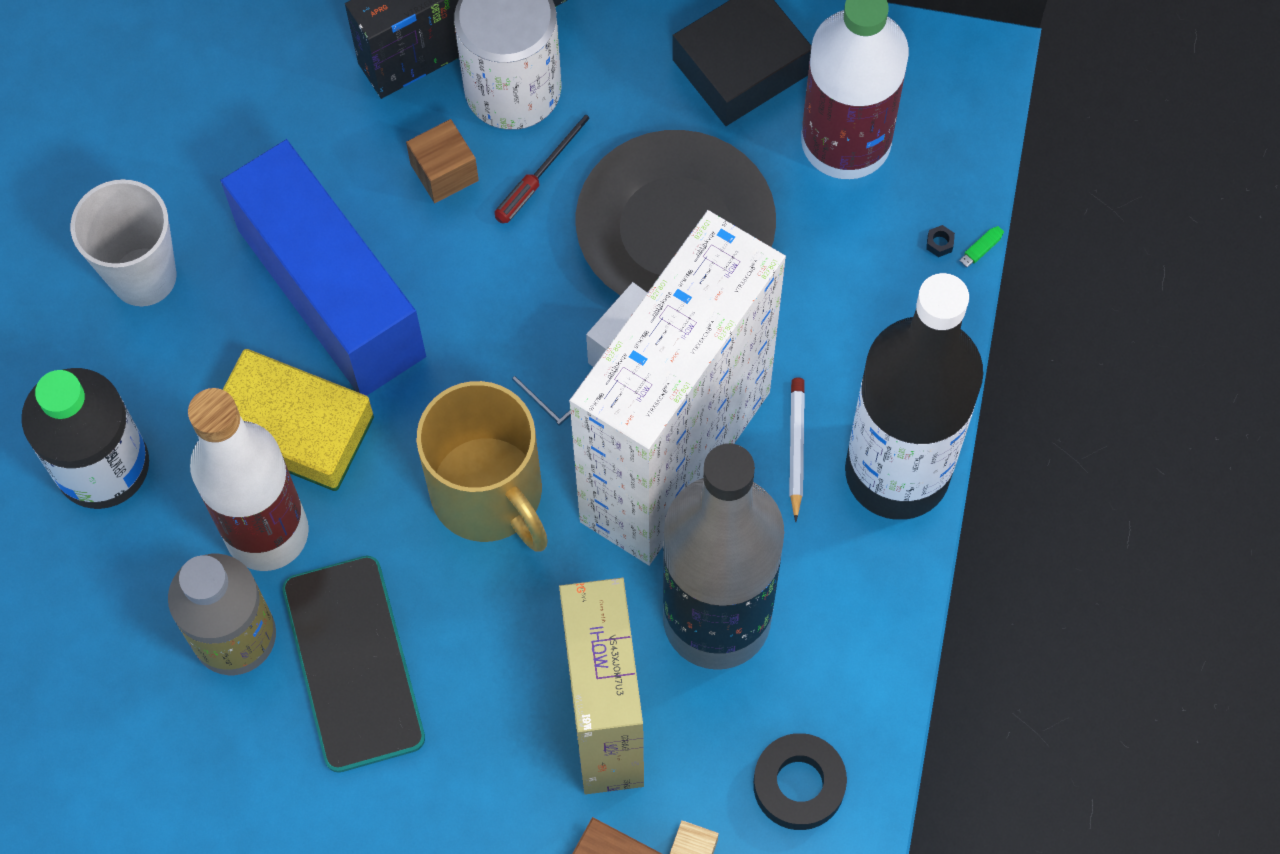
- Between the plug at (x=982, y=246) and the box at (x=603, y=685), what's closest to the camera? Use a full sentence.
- Measured from the camera, the closer of the plug at (x=982, y=246) and the box at (x=603, y=685) is the box.
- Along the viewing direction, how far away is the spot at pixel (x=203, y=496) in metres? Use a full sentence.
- The camera is separated from the spot at pixel (x=203, y=496) by 1.62 m.
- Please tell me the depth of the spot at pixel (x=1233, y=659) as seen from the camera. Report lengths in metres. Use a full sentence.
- From where the picture was taken, the spot at pixel (x=1233, y=659) is about 2.40 m away.
